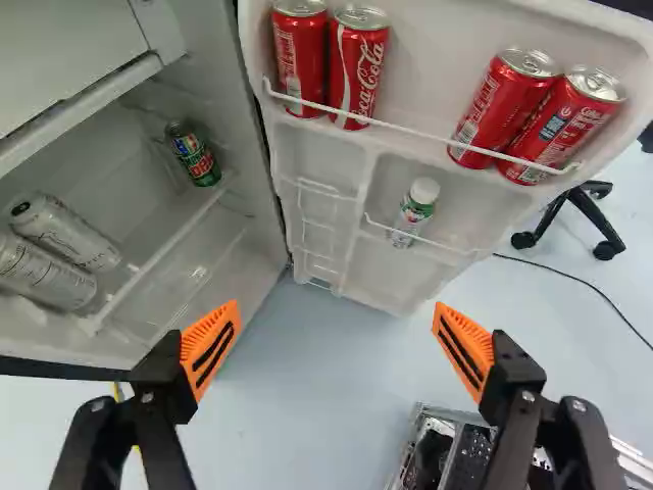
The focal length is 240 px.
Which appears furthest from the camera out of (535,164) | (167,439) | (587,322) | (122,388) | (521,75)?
(587,322)

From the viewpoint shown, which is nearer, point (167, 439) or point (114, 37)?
point (167, 439)

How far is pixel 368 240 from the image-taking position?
0.490m

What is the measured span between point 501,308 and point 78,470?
3.475ft

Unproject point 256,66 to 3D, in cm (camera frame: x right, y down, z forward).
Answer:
(-8.6, -20.1, 26.2)

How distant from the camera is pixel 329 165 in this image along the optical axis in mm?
373

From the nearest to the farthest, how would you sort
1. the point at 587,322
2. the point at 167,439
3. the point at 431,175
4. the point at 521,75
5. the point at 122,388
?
the point at 167,439, the point at 521,75, the point at 431,175, the point at 122,388, the point at 587,322

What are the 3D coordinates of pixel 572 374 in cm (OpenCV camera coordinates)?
(77.7, 39.8, 78.1)

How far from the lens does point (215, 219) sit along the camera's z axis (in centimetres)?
67.9

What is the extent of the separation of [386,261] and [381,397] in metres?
0.404

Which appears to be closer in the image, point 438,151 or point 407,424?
point 438,151

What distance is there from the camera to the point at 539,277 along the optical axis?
944 millimetres

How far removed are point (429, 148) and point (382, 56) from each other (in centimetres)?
11.0

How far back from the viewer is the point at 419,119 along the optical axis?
306mm

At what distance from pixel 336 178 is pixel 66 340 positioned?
1.466 ft

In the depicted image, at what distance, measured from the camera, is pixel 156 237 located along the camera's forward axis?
1.834ft

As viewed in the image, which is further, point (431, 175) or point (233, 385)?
point (233, 385)

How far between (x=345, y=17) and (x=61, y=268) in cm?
49.2

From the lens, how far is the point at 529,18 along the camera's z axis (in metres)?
0.203

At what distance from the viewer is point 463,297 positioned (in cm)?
88.8

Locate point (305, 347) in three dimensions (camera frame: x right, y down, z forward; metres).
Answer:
(-0.093, 0.284, 0.736)

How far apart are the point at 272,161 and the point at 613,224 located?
1556 mm

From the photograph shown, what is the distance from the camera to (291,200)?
452 millimetres
